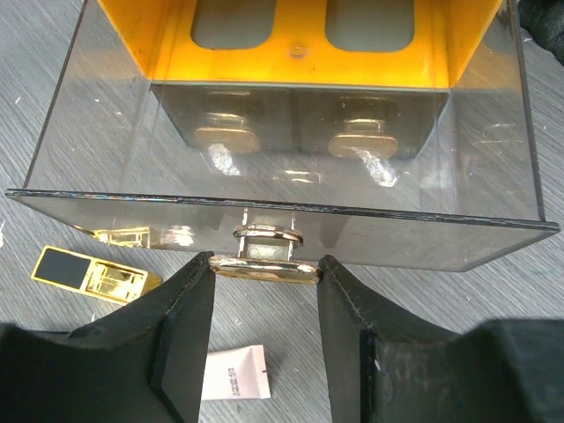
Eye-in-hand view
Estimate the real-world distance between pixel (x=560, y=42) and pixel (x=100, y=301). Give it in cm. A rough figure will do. The Euclidean distance from pixel (x=560, y=42) to pixel (x=100, y=301) measures 36cm.
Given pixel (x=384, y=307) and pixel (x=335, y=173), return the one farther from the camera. Looking at pixel (x=384, y=307) and pixel (x=335, y=173), the one further back is pixel (x=335, y=173).
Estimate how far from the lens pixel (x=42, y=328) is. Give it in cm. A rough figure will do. From the lens, pixel (x=42, y=328) is about 24cm away.
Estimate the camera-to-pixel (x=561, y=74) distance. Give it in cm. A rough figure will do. Relative to the camera, pixel (x=561, y=74) sits at a depth of 28cm.
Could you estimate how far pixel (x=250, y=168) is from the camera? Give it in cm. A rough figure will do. From the viewpoint of this photo, pixel (x=250, y=168) is 27cm away.
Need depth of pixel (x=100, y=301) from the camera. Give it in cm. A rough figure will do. The z-distance from the camera to pixel (x=100, y=301) is 24cm.
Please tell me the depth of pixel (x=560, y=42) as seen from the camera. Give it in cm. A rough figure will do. In camera coordinates, pixel (x=560, y=42) has a depth of 27cm.
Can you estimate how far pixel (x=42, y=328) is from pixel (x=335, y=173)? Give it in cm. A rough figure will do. The estimated distance from pixel (x=42, y=328) to pixel (x=335, y=173) is 22cm.
